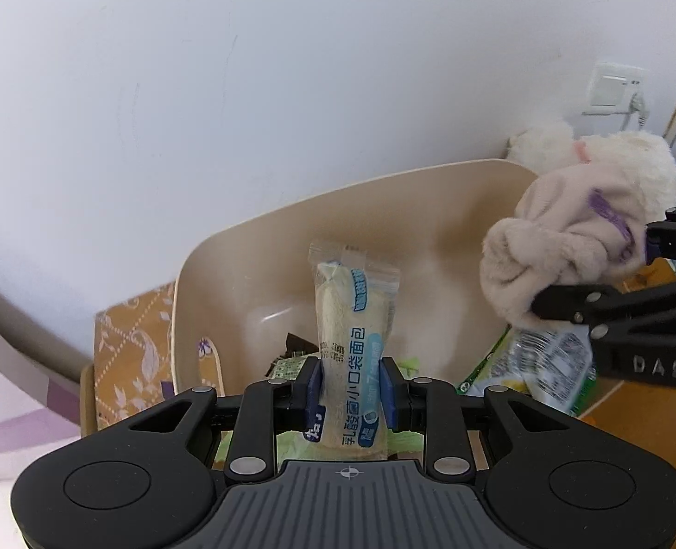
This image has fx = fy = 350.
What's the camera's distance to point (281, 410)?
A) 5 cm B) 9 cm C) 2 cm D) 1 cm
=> B
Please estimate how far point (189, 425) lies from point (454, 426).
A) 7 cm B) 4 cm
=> A
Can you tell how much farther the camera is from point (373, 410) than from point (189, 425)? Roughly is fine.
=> 4 cm
